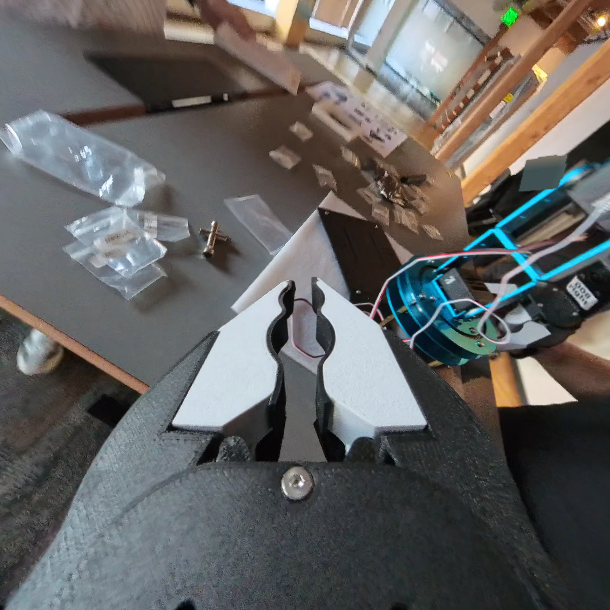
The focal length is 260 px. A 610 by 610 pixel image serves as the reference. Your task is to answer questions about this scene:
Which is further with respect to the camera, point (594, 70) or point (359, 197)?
point (594, 70)

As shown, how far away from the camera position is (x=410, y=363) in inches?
3.19

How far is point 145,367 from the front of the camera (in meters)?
0.17

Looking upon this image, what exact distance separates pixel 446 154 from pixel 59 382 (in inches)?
214.36

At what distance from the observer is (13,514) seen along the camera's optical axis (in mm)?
745

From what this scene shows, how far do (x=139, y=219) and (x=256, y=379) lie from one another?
0.22 m

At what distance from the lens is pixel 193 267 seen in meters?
0.23

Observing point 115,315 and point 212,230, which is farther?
point 212,230

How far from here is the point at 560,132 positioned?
401.8 cm

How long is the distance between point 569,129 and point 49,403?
258.43 inches

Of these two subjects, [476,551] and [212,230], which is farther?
[212,230]

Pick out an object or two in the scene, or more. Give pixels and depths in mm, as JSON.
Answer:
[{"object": "dark table", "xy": [198, 165], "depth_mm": 312}, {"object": "black base plate", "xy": [359, 251], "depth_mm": 364}, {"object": "blue turntable", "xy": [439, 316], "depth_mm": 235}, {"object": "metal cross wrench", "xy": [213, 239], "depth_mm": 252}, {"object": "white foam sheet", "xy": [297, 251], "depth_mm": 305}]

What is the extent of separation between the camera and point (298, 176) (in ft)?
1.36

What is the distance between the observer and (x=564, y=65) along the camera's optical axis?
4.57m

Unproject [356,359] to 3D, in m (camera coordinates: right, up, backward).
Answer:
(0.017, -0.018, -0.083)

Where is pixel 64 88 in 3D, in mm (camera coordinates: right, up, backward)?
(-259, 233, -275)

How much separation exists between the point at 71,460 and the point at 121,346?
107.2 cm

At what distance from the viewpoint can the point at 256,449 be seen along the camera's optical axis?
0.18m
